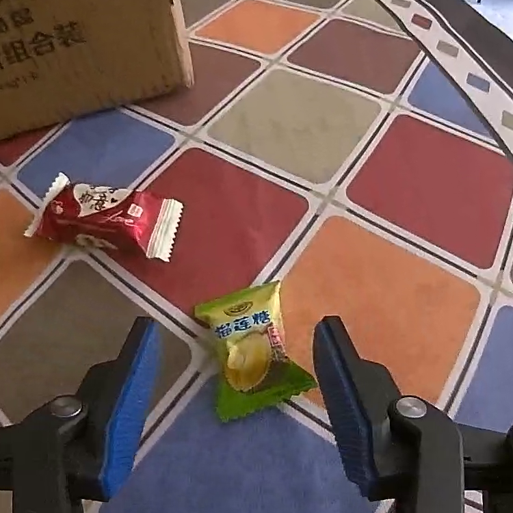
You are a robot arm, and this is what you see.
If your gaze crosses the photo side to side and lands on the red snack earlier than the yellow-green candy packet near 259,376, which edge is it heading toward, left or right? right
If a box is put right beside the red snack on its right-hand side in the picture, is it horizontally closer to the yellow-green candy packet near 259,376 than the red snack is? yes
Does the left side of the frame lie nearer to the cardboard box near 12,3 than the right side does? yes
